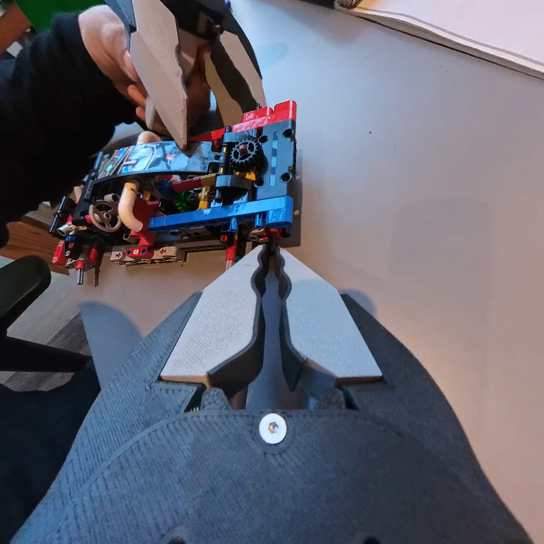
Question: Is the surface at 202,78 out past 80 mm from the camera? Yes or no?
Answer: yes

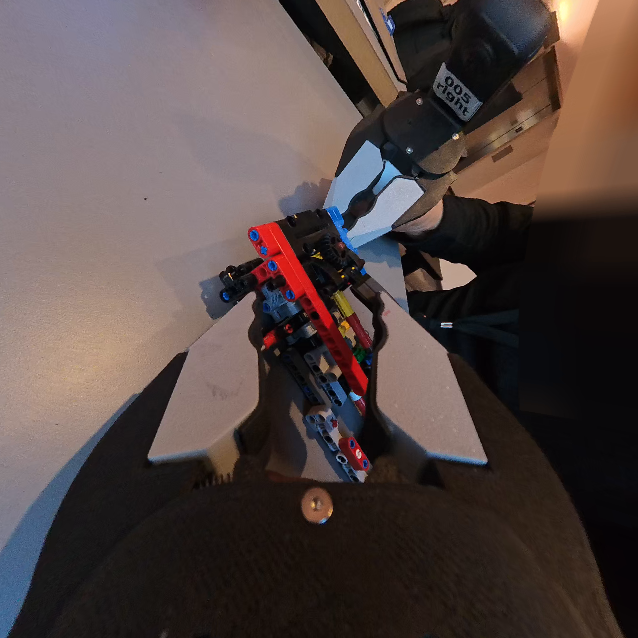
Question: Is the surface at 365,82 out past 700 mm from the camera? Yes or no?
Answer: no

